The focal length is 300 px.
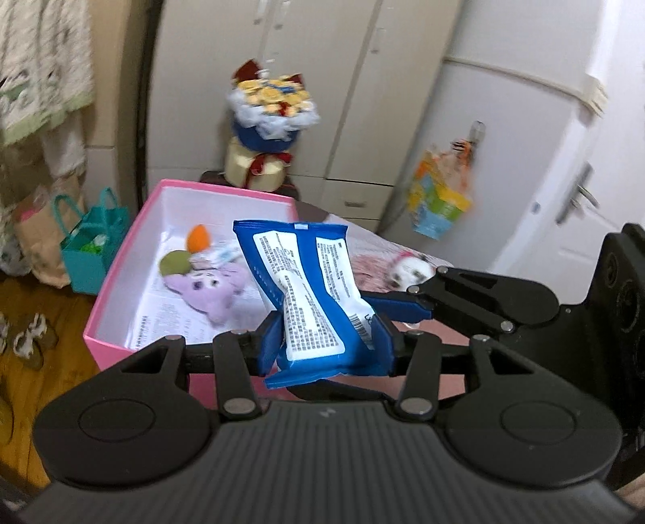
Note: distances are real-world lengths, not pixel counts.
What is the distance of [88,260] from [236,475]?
969mm

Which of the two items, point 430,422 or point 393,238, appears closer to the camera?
point 430,422

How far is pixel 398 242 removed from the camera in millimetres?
1343

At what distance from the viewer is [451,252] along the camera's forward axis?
971 millimetres

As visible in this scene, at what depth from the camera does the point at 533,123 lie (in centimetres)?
65.4

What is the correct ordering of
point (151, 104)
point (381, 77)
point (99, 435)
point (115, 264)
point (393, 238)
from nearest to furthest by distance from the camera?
point (99, 435) → point (115, 264) → point (151, 104) → point (381, 77) → point (393, 238)

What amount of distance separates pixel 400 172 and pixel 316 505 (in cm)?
135.2

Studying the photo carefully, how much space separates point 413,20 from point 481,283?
1.12 meters

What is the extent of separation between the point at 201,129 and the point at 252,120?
329mm

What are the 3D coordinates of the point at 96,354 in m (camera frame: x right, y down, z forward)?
(-0.192, 0.089, 0.186)

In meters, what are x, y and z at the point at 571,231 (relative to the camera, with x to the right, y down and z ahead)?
(0.840, -0.060, 0.772)

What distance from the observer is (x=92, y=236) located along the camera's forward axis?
0.82m

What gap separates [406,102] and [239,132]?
27.11 inches

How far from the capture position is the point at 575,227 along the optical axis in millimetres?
762

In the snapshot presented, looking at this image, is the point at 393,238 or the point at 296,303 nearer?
the point at 296,303

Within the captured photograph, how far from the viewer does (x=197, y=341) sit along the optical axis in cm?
32.5

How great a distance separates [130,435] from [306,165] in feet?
3.76

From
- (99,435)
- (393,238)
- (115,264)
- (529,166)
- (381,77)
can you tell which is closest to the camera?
(99,435)

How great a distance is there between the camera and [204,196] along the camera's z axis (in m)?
0.41

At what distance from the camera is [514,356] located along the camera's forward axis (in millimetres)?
75

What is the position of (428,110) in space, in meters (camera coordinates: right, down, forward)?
(0.437, -0.589, 1.133)

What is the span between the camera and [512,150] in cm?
73.9

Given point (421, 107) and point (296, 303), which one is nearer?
point (296, 303)
